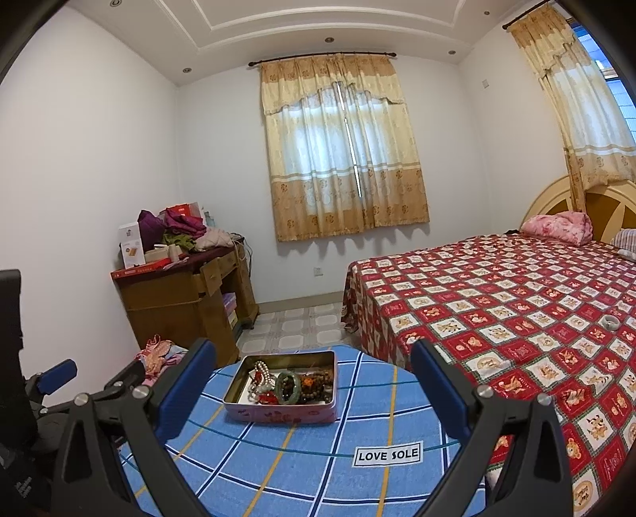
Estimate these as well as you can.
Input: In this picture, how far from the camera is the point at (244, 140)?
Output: 205cm
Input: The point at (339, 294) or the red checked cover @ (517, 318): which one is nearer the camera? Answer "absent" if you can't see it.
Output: the red checked cover @ (517, 318)
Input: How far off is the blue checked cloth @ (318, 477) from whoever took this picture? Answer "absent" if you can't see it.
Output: 24cm
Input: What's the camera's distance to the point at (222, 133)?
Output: 202cm
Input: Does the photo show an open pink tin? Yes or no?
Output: yes
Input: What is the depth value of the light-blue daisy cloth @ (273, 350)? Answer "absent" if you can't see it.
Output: absent
